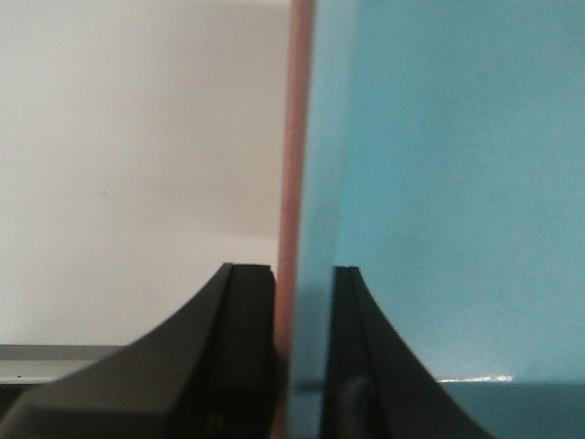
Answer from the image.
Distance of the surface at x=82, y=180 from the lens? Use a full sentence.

The surface at x=82, y=180 is at a depth of 243 millimetres.

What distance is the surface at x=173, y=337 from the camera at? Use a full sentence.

From the lens, the surface at x=173, y=337 is about 80 millimetres away.

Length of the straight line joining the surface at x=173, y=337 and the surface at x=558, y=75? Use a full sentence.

The real-world distance between the surface at x=173, y=337 and the surface at x=558, y=75 is approximately 177 millimetres.

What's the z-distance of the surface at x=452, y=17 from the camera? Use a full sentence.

In camera coordinates, the surface at x=452, y=17 has a depth of 179 millimetres.

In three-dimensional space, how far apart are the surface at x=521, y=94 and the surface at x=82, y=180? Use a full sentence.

The real-world distance between the surface at x=521, y=94 and the surface at x=82, y=180 is approximately 213 millimetres.

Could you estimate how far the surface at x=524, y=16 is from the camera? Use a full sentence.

The surface at x=524, y=16 is at a depth of 177 millimetres.

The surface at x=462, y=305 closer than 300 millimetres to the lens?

yes

